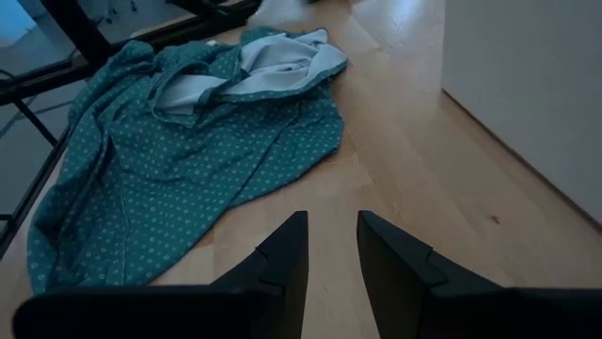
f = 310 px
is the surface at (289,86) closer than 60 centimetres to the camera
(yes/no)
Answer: yes
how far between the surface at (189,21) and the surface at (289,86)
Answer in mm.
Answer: ~397 millimetres
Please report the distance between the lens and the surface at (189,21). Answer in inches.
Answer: ~22.0 inches
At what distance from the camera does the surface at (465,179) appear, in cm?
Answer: ~21.8 centimetres
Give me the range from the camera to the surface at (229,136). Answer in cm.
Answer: ~26.8 centimetres
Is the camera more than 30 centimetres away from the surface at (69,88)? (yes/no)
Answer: yes
